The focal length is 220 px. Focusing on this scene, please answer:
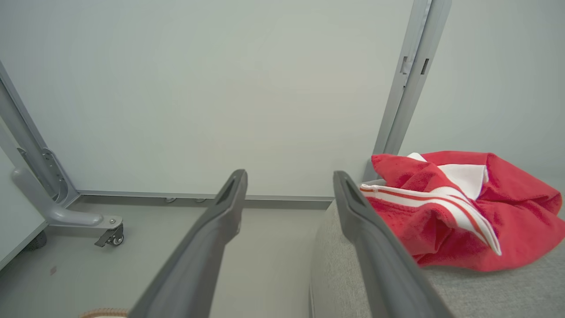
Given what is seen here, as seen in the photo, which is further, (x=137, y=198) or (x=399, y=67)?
(x=137, y=198)

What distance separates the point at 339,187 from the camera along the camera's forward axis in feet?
0.328

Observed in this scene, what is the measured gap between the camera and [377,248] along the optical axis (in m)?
0.070

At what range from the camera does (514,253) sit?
19.2 cm

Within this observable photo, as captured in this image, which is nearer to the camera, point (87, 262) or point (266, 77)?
point (266, 77)

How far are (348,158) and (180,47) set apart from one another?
52.2cm

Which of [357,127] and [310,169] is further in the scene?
[310,169]

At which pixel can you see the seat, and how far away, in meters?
[335,274], 0.294 meters

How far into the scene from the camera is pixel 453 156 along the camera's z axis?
30.7cm

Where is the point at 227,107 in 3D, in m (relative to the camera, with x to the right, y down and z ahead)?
(-0.145, -0.179, 0.574)

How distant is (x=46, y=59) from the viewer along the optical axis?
0.510m

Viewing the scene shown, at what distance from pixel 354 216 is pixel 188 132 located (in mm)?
623

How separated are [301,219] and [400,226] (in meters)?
0.578

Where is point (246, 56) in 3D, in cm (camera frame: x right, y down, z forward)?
(-8.7, -27.7, 50.7)

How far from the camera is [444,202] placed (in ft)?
0.559

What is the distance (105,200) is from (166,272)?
1.013 m

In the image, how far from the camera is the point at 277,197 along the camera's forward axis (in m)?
0.741

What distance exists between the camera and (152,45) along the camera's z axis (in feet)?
1.623
